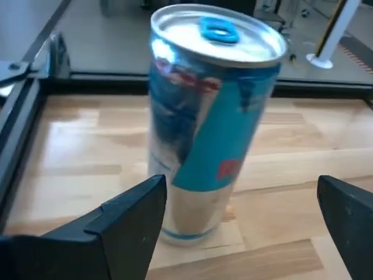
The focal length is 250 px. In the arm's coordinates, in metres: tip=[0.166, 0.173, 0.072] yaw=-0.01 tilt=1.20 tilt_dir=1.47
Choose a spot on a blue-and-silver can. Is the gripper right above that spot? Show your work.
Blue-and-silver can: pixel (207, 117)
Going straight down, the gripper lands at: (207, 263)
Error right in the picture ≈ -0.021 m
Error up in the picture ≈ 0.011 m
Picture right, in the arm's axes = (cos(yaw), sin(yaw)) = (cos(-0.01), sin(-0.01)) = (1.000, -0.010)
Picture up, in the arm's axes = (-sin(yaw), cos(yaw)) = (0.010, 1.000)
Move = error right * picture right + error up * picture up = -0.021 * (1.000, -0.010) + 0.011 * (0.010, 1.000) = (-0.021, 0.011) m
Goal = tip + move = (0.166, 0.173) + (-0.021, 0.011) = (0.145, 0.184) m
Length of the move = sqrt((-0.021)^2 + 0.011^2) = 0.024 m
Lined up (within 0.02 m)? 0.024 >= 0.02, so no
